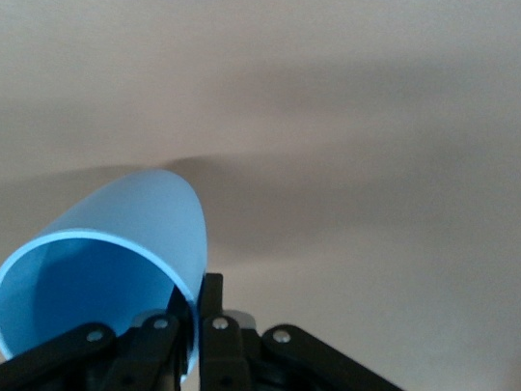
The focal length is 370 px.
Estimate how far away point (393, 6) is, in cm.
22.5
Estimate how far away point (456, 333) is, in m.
0.318
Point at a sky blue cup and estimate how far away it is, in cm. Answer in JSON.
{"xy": [106, 265], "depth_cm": 21.1}
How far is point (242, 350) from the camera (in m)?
0.104
